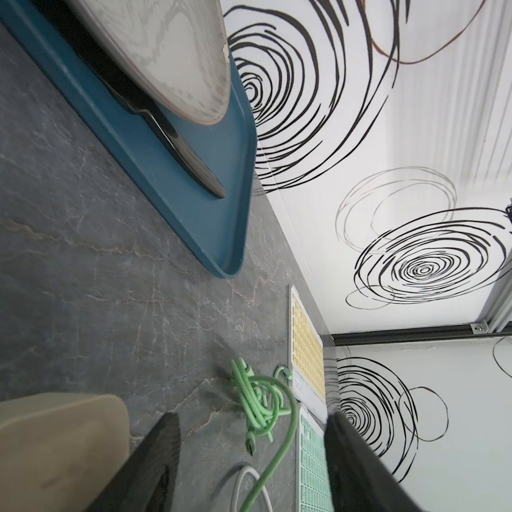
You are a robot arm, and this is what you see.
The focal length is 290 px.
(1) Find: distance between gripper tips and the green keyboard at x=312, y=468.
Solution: about 378 millimetres
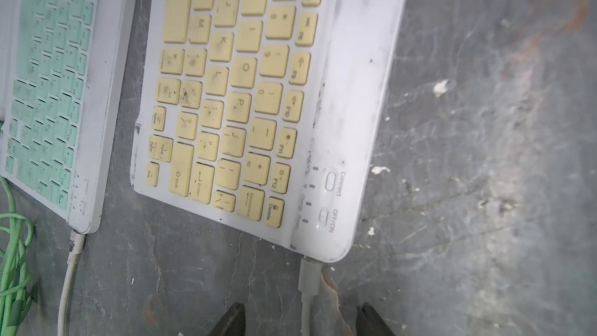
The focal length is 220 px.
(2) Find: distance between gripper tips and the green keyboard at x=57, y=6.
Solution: about 268 millimetres
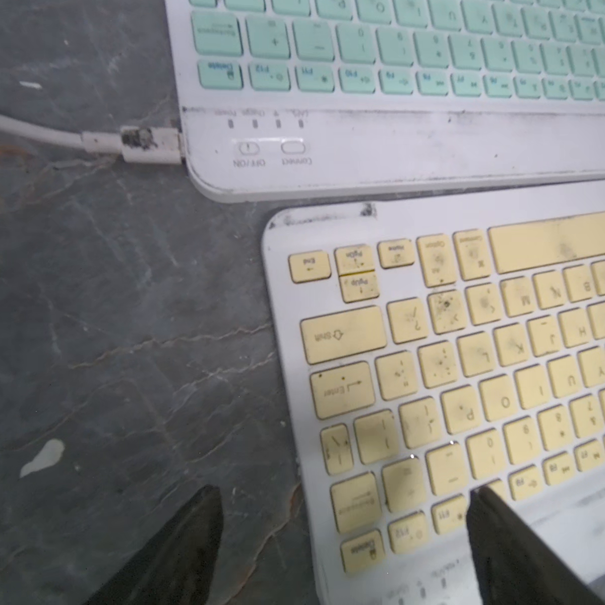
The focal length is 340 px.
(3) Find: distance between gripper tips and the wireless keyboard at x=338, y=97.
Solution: about 129 millimetres
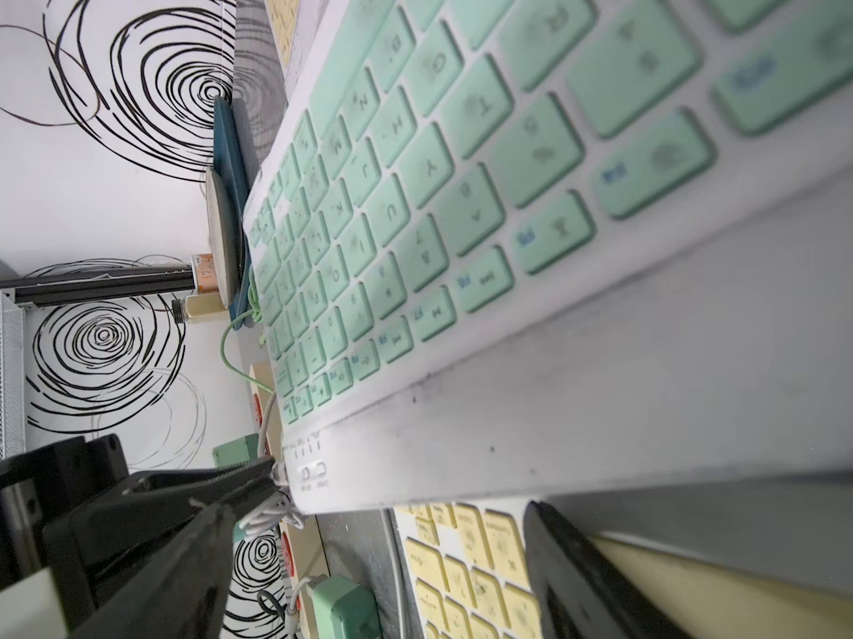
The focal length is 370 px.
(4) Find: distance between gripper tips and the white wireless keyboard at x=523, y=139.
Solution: about 90 millimetres
